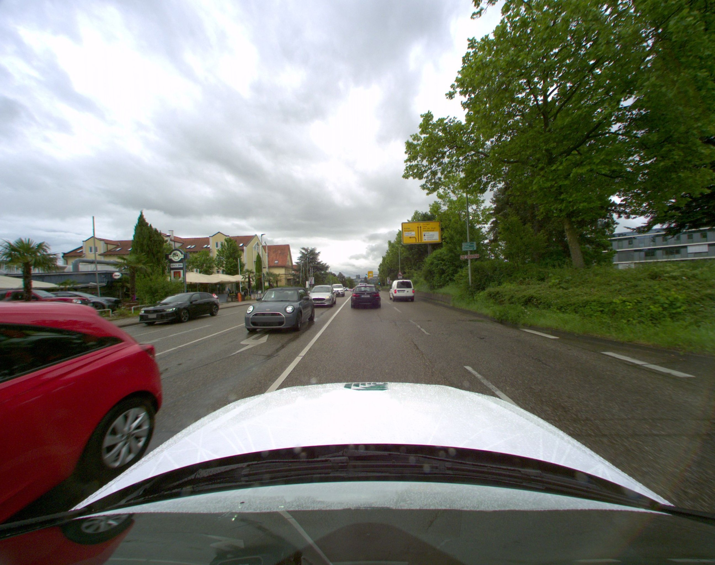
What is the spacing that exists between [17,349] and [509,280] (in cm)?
1496

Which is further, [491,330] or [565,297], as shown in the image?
[565,297]

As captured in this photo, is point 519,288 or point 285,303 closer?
point 285,303

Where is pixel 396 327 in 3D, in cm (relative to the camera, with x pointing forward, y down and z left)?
(887, 153, -112)

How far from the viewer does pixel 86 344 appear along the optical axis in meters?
2.15

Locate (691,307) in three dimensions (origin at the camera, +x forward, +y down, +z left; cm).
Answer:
(600, 59, -738)

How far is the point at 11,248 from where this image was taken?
1127 centimetres

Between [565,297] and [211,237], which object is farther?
[211,237]

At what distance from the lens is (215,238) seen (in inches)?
2312

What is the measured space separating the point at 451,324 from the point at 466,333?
1810 millimetres

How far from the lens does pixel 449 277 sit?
2055cm

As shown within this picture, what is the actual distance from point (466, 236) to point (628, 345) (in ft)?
48.3

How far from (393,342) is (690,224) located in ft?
70.3

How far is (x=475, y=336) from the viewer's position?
7206 mm

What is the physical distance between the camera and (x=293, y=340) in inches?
275

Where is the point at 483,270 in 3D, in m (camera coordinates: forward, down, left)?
(15.20, -0.60, -6.88)

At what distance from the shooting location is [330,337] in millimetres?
7303

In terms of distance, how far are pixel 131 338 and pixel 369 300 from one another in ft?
43.3

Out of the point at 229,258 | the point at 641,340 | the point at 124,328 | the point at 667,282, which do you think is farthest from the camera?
the point at 229,258

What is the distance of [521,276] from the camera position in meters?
12.7

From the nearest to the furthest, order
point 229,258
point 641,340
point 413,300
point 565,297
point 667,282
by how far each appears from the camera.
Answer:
point 641,340, point 667,282, point 565,297, point 413,300, point 229,258

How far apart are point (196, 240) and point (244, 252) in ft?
48.1

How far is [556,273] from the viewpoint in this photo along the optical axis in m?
10.2
